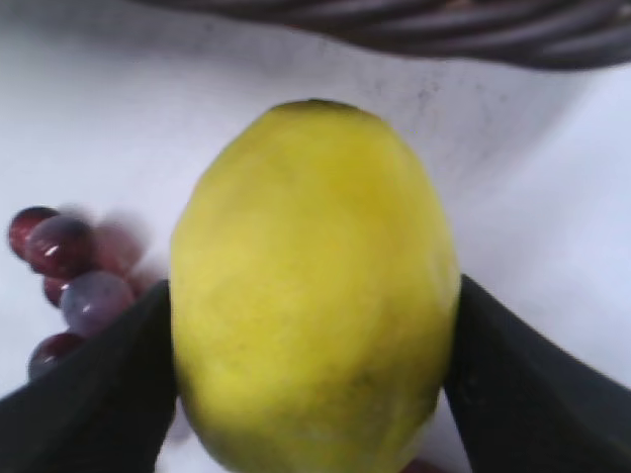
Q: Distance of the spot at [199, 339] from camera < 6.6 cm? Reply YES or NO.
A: NO
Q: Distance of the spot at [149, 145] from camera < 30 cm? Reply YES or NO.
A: YES
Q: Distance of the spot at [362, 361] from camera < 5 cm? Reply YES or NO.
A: NO
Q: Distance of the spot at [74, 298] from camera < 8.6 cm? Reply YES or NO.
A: NO
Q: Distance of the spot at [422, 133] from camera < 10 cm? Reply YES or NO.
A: NO
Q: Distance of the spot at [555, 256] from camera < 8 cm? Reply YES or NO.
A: NO
